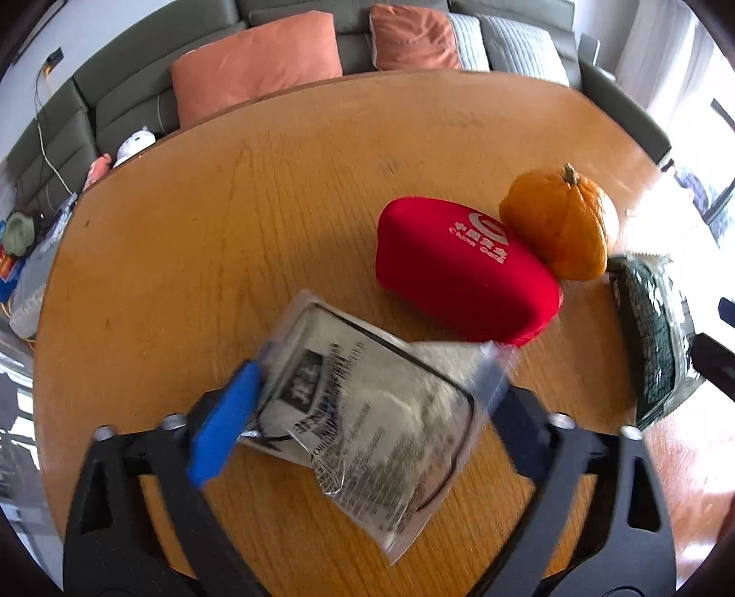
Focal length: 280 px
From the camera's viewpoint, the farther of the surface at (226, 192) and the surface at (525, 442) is the surface at (226, 192).
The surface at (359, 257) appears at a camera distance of 5.4 inches.
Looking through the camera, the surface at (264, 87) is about 25.1 inches away.
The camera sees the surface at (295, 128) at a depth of 7.6 inches.
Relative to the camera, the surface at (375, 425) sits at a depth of 3.1 inches.
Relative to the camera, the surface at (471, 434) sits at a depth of 2.9 inches.
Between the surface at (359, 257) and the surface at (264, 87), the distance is 32.9 inches.
